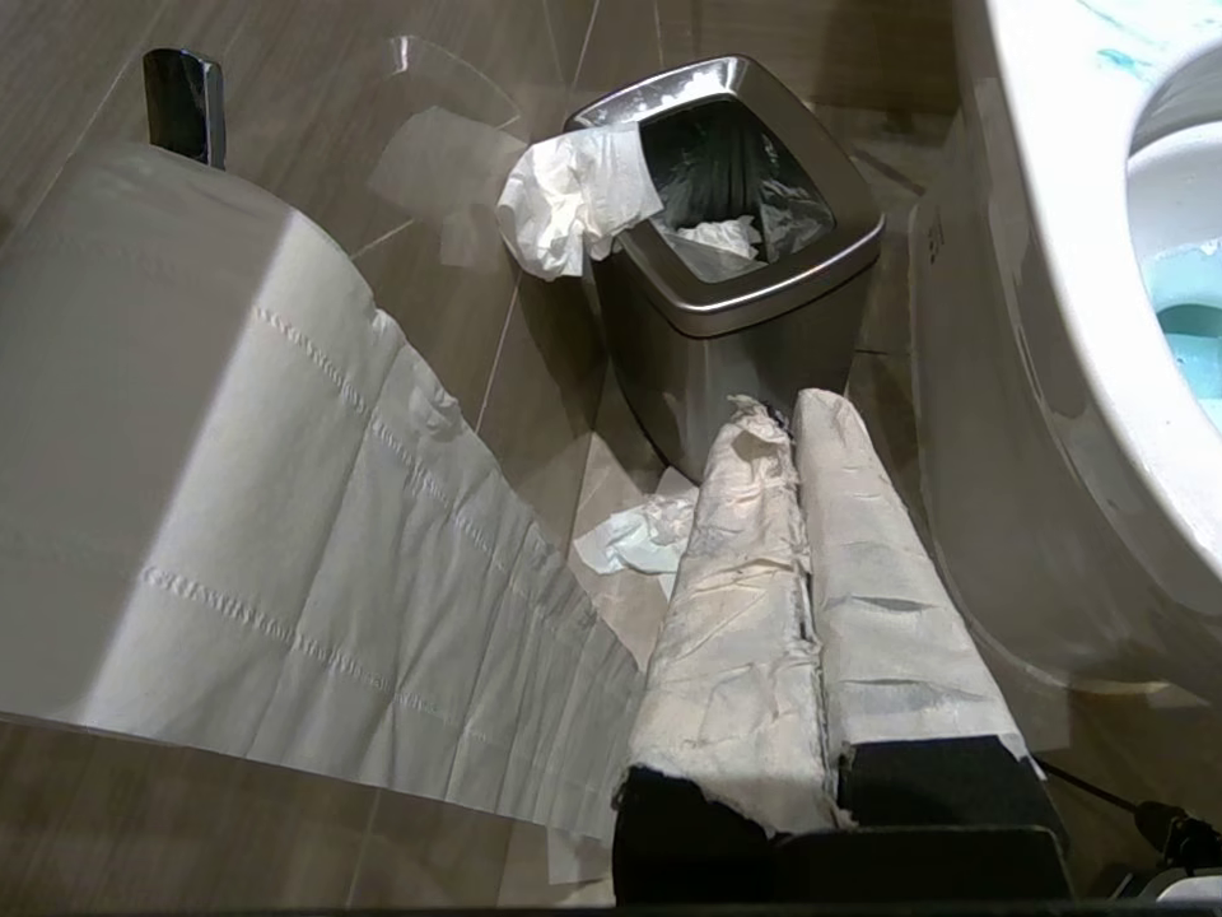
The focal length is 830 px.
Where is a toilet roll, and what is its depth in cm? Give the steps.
Location: (229, 564)
Edges: (226, 753), (331, 241)
Apparent size = √((331 - 226)² + (753 - 241)²) = 523 px
Real size ≈ 10.5 cm
Distance from the camera = focal length · real size / apparent size = 830 · 10.5 / 523 = 16.7 cm
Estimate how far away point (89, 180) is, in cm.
14.8
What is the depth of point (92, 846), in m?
0.248
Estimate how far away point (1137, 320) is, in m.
0.385
